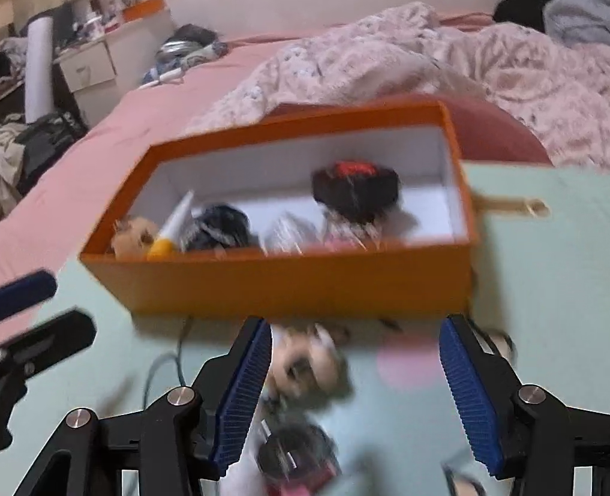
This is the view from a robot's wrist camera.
relative depth the surface at column 318, row 129 wrt the surface at column 609, row 407 (centimetres) = 12.8
sensor-to-surface at column 285, row 8 distance (centimetres) = 118.3
the surface at column 185, row 86 range from camera (centimetres) = 117.5
nearer of the surface at column 441, row 164 and the surface at column 267, row 48 = surface at column 441, row 164
measured distance the surface at column 609, row 407 to the surface at column 441, row 164 (centimetres) = 20.0
the surface at column 318, row 129 / the surface at column 285, row 8 distance (centimetres) = 123.9
sensor-to-surface at column 304, row 280 distance (centimetres) = 18.2
